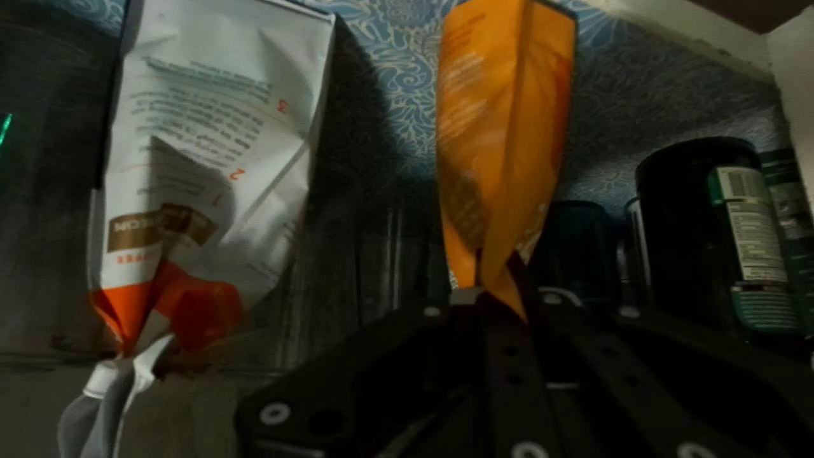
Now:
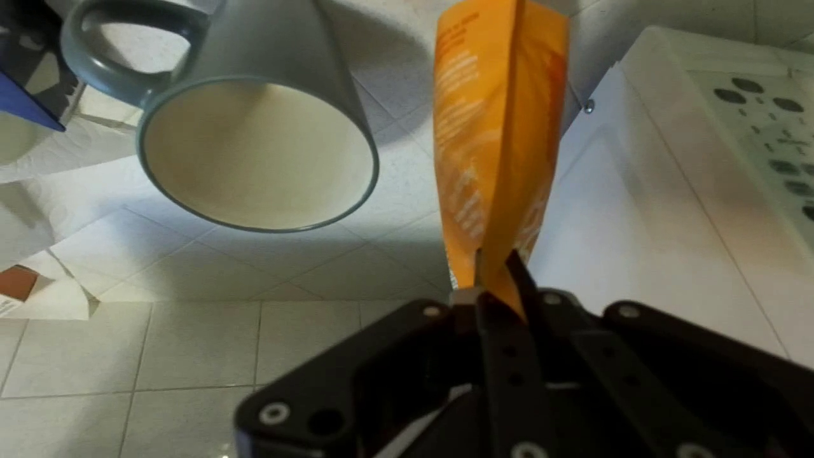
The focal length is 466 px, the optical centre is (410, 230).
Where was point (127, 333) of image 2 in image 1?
out of view
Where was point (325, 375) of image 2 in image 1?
on the gripper
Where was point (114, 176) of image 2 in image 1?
out of view
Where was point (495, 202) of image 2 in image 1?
moved
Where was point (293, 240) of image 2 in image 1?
out of view
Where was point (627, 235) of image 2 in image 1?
out of view
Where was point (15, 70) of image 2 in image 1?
out of view
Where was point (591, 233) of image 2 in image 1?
out of view
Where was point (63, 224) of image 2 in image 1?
out of view
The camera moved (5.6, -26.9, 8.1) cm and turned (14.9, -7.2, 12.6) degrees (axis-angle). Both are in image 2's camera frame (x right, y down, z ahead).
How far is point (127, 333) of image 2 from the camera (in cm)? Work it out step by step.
In image 1: out of view, so can't triangulate
Estimated depth ≈ 47.1 cm
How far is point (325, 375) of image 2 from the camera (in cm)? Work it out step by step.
In image 1: it moves with the camera, so can't triangulate
Estimated depth ≈ 9.5 cm
